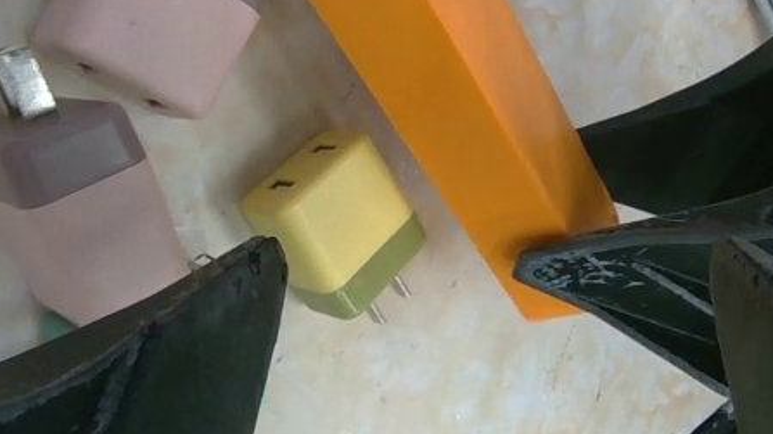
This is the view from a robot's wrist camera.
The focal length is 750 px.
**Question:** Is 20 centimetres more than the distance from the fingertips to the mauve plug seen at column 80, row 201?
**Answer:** yes

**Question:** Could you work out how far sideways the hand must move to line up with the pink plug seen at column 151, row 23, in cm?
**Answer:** 8.1 centimetres to the left

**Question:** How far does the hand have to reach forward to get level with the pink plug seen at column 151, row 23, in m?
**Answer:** about 0.056 metres

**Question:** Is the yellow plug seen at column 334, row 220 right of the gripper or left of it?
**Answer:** left

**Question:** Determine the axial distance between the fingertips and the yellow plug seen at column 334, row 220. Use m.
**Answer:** about 0.045 metres

